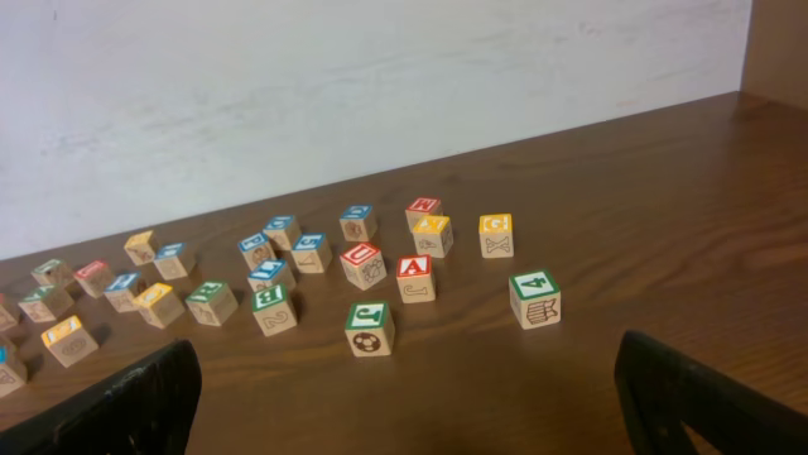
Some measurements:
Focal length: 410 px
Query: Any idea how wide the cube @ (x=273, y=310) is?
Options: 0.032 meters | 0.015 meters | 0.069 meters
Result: 0.032 meters
